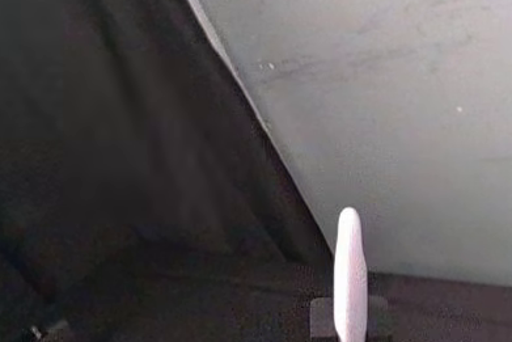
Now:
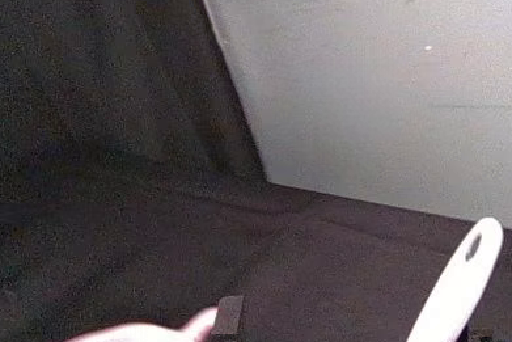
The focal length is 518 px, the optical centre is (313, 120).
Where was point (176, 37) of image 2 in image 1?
[222, 129]
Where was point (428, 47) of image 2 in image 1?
[460, 109]
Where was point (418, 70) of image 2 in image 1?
[453, 130]
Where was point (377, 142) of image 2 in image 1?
[427, 201]
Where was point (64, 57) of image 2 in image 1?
[125, 164]
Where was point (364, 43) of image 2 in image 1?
[398, 112]
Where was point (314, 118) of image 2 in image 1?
[363, 185]
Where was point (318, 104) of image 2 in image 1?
[364, 172]
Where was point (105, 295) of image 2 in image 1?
out of view
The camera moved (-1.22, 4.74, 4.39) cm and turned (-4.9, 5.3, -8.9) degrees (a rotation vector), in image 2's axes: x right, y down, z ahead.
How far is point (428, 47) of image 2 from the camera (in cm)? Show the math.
In image 1: (460, 109)
Lens distortion: small
Without the rotation = (460, 109) rotated by (4.9, -5.3, 8.9) degrees = (413, 84)
Parallax in y = 84 − 47 = 37 px
Pixels from centre = 84 − 120 = -36 px
Depth = (focal length × move down − pixels from centre × move ahead) ÷ parallax = (518 × 4.74 − (-36) × 4.39) ÷ 37 = (2455.32 − (-158.04)) ÷ 37 = 2613.36 ÷ 37 = 70.6 cm
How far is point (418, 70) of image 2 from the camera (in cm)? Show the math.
In image 1: (453, 130)
Lens distortion: small
Without the rotation = (453, 130) rotated by (4.9, -5.3, 8.9) degrees = (403, 104)
Parallax in y = 104 − 70 = 34 px
Pixels from centre = 104 − 120 = -16 px
Depth = (focal length × move down − pixels from centre × move ahead) ÷ parallax = (518 × 4.74 − (-16) × 4.39) ÷ 34 = (2455.32 − (-70.24)) ÷ 34 = 2525.56 ÷ 34 = 74.3 cm
